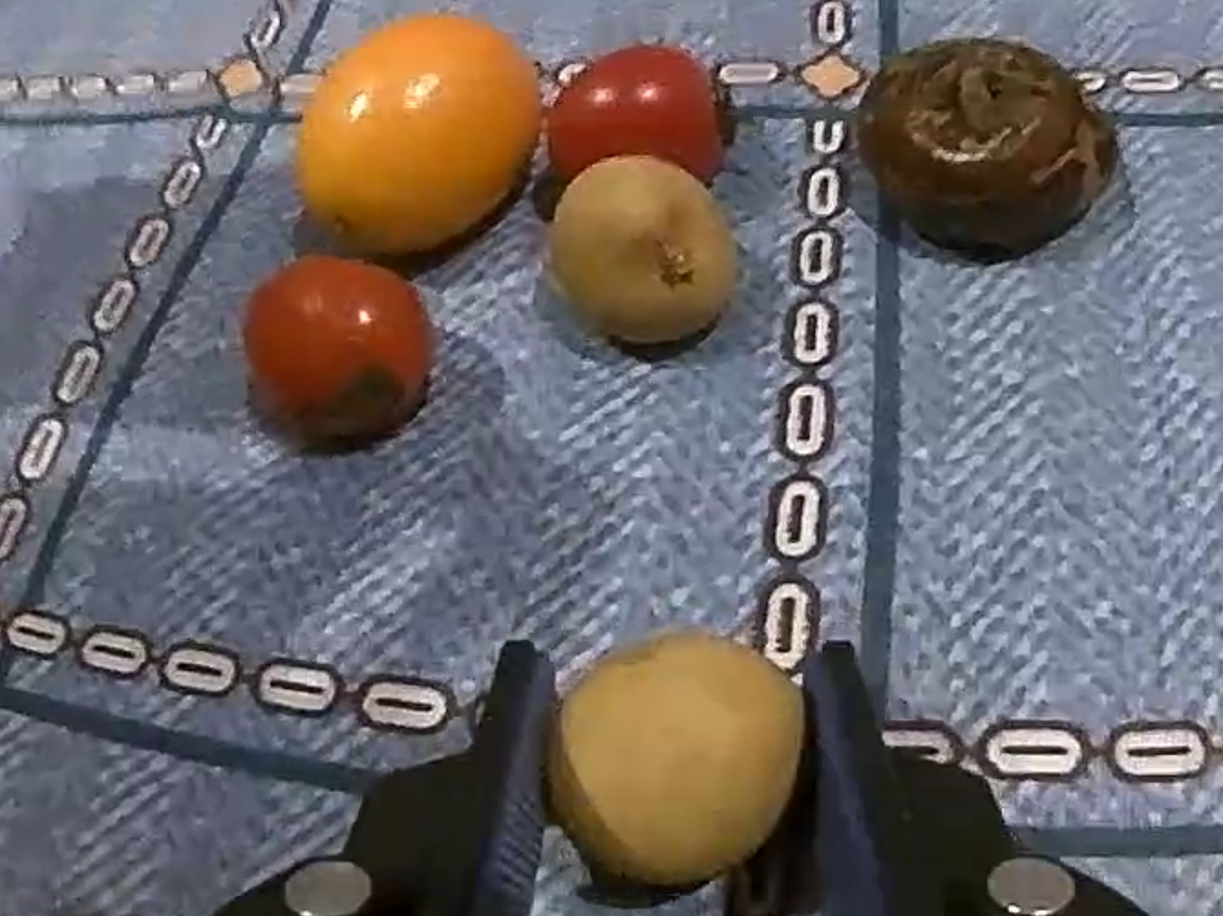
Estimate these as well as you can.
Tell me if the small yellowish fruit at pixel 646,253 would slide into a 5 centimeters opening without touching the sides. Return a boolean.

true

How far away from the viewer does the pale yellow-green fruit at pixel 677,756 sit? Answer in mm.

about 104 millimeters

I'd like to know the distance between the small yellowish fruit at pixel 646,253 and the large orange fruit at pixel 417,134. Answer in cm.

about 4.5 centimeters

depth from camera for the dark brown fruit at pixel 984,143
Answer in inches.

about 6.5 inches

